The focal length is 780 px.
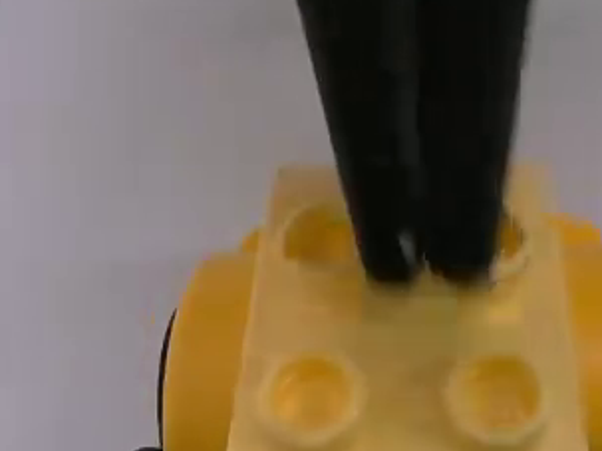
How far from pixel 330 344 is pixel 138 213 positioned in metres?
0.080

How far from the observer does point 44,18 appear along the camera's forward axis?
177 millimetres

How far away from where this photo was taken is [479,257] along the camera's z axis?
0.201 feet

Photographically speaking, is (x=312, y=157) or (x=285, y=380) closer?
(x=285, y=380)

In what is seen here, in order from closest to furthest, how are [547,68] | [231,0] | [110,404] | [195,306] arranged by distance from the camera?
[195,306], [110,404], [547,68], [231,0]

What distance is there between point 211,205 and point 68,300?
0.028m

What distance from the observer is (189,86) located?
15.9 centimetres

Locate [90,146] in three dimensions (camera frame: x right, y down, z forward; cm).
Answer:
(-3.9, -1.5, 15.4)

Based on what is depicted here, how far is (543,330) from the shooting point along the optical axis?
0.223 feet

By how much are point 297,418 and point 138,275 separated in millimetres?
72

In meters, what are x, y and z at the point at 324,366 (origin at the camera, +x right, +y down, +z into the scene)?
(0.002, 0.012, 0.068)

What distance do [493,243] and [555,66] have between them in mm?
97

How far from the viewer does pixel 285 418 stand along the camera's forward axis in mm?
68

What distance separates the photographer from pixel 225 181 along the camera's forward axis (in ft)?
0.471

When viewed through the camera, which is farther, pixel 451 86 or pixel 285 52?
pixel 285 52

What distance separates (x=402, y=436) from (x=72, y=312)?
82 mm

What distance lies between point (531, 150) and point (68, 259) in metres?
0.083

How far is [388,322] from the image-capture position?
71 mm

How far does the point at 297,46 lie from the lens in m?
0.160

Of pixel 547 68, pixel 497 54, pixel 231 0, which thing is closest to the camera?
pixel 497 54

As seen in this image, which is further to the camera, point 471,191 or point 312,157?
point 312,157

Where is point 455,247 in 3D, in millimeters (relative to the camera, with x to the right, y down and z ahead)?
(12, 2, 60)

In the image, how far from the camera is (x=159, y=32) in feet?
0.555
